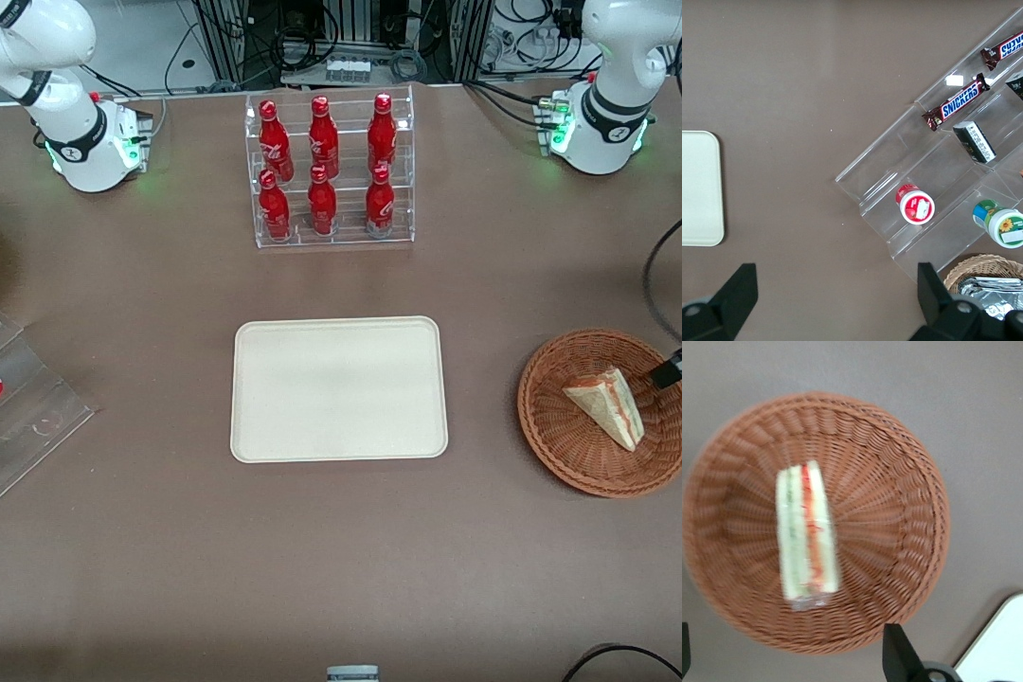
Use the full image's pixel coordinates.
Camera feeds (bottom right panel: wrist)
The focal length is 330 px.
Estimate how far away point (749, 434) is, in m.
0.350
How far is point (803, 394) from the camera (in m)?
0.324
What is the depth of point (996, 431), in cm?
38.1
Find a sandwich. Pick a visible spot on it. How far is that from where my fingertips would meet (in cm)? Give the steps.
Where the fingertips would meet: at (788, 628), depth ≈ 16.3 cm
Sandwich: at (807, 533), depth ≈ 31.3 cm
Ahead = object depth - fingertip depth = 31.3 - 16.3 = 15.0 cm
Right of the fingertips ≈ 0.6 cm
Down from the fingertips ≈ -4.3 cm
Straight-line distance = √(ahead² + right² + down²) = √(15.0² + 0.6² + (-4.3)²) = 15.6 cm
